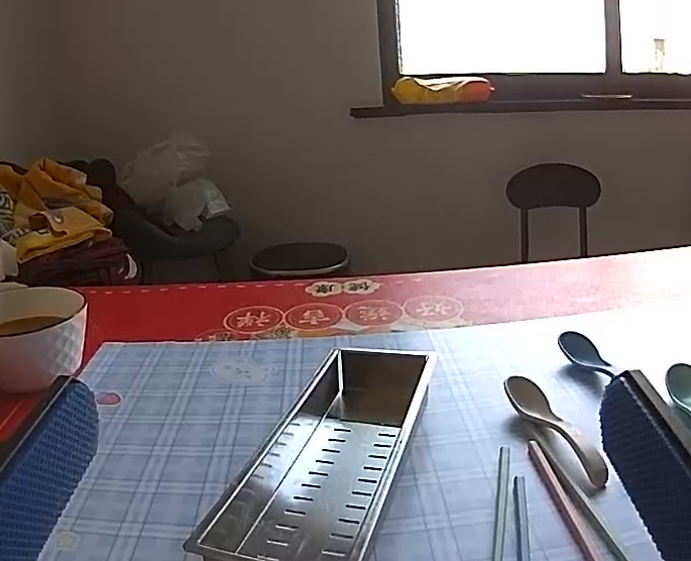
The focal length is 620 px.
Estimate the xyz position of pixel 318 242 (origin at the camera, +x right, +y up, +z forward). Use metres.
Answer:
(-0.069, 0.096, 1.587)

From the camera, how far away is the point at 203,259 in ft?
4.726

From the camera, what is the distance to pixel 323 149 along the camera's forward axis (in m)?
1.537

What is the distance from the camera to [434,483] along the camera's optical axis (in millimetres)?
430

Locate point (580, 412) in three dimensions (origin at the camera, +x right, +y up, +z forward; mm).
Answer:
(200, -117, 500)

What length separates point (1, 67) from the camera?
113.5cm

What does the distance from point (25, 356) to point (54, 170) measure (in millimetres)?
745

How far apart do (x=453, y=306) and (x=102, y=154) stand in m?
1.122

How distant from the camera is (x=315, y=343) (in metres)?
0.677

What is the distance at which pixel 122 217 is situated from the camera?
4.018 ft

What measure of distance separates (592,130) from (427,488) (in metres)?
1.393

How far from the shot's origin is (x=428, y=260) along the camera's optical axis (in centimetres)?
162.7

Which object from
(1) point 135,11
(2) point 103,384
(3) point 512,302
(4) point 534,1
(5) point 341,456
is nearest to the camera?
(5) point 341,456

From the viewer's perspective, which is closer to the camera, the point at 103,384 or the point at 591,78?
the point at 103,384

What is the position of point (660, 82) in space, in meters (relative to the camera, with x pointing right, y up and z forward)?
(0.948, 0.567, 1.622)

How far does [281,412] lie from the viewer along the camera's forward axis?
0.541 m

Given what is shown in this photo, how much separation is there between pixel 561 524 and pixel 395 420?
0.180 metres

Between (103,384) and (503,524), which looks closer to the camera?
(503,524)

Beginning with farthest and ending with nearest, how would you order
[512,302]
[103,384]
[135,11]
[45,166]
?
[135,11]
[45,166]
[512,302]
[103,384]

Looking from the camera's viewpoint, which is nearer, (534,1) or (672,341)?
(672,341)

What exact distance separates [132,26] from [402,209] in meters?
0.843

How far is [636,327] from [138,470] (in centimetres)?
53.0

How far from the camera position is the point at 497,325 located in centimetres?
69.2
